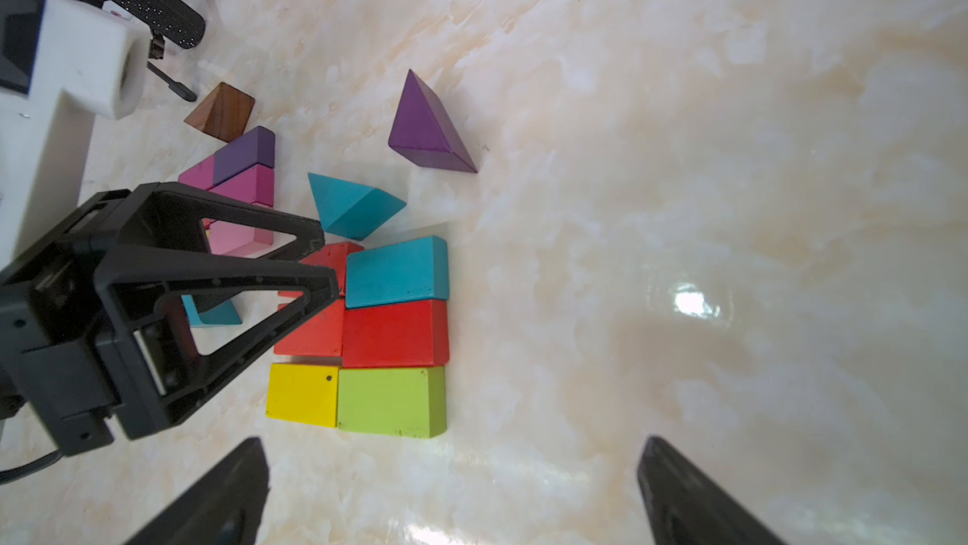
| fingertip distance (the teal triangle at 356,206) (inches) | 5.7 |
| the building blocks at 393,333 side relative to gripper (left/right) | left |
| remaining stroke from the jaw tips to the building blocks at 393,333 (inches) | 3.8 |
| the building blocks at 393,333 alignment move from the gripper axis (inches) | left by 1.2, then down by 1.5 |
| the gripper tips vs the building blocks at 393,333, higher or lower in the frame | lower |
